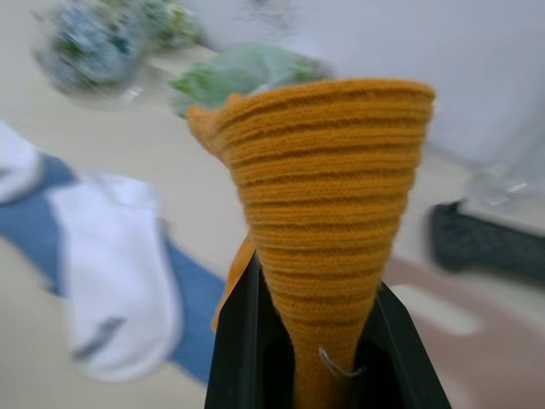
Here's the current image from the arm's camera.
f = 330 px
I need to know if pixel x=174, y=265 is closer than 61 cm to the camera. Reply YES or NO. YES
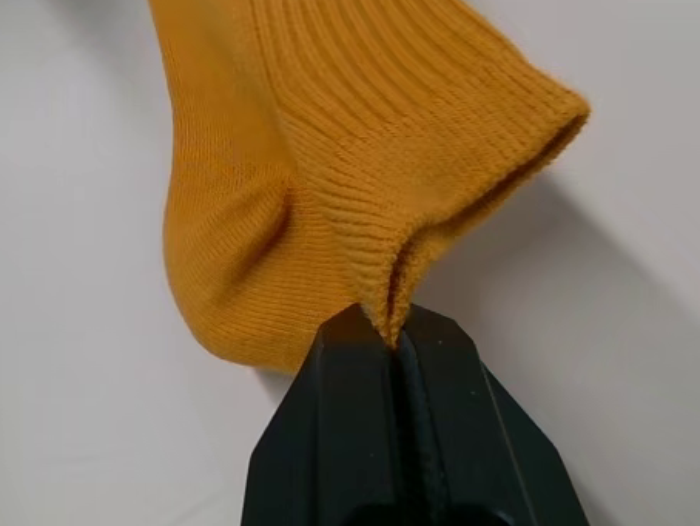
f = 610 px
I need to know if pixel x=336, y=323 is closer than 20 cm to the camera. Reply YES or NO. YES
